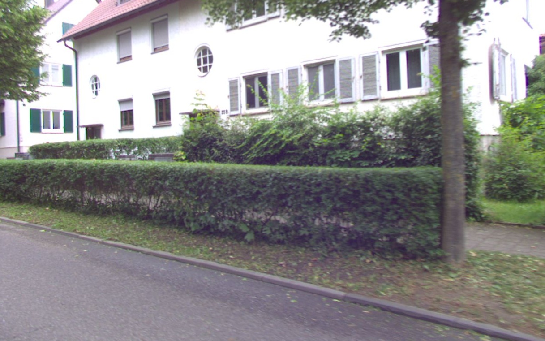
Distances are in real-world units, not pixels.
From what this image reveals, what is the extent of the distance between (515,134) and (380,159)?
353 centimetres

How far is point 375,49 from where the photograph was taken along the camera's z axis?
11625mm

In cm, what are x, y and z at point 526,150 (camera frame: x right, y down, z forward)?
(518, -42, 951)

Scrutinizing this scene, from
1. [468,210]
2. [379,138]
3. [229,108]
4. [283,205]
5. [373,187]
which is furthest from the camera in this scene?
[229,108]

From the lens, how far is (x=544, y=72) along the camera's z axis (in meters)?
15.1

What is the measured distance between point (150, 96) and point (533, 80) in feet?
45.1

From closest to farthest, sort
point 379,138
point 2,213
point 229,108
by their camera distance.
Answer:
1. point 379,138
2. point 2,213
3. point 229,108

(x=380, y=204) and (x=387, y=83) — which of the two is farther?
(x=387, y=83)

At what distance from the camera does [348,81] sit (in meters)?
12.1

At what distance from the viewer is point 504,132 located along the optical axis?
973 centimetres

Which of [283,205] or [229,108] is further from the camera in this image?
[229,108]

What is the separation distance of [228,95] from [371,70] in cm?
511

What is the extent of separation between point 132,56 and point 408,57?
37.8 feet

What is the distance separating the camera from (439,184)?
4.75 metres

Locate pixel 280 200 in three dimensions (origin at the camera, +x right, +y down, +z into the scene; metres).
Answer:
(0.09, 0.39, 5.94)

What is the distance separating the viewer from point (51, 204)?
9.94m

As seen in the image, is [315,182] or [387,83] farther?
[387,83]

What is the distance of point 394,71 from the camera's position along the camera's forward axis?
38.6 ft

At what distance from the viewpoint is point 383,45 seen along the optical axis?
1148 cm

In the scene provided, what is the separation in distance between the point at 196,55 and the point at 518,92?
1022 centimetres

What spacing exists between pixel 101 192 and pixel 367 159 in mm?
5114

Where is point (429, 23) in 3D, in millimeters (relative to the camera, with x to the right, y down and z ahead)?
(1676, -1528, 4818)

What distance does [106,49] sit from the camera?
1916cm
